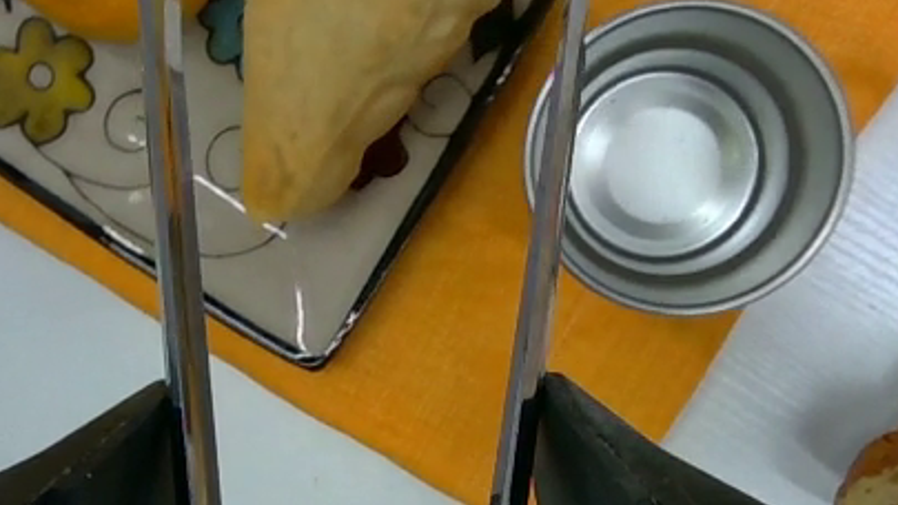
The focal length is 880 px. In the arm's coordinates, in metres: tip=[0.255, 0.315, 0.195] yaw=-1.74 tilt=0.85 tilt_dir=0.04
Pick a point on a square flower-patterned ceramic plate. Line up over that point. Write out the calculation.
Square flower-patterned ceramic plate: at (65, 142)
Where the gripper would land: (481, 314)
Gap right in the image ≈ -0.153 m
Gap up in the image ≈ 0.063 m
Image right, in the arm's axes = (cos(yaw), sin(yaw)) = (cos(-1.74), sin(-1.74)) = (-0.168, -0.986)
Image up, in the arm's axes = (-sin(yaw), cos(yaw)) = (0.986, -0.168)
Move = gap right · image right + gap up · image up = -0.153 · (-0.168, -0.986) + 0.063 · (0.986, -0.168) = (0.088, 0.140) m
Goal = tip + move = (0.255, 0.315) + (0.088, 0.140) = (0.343, 0.455) m
Distance to move = √(0.088² + 0.140²) = 0.165 m
Lined up already (within 0.02 m)? 0.165 ≥ 0.02, so no
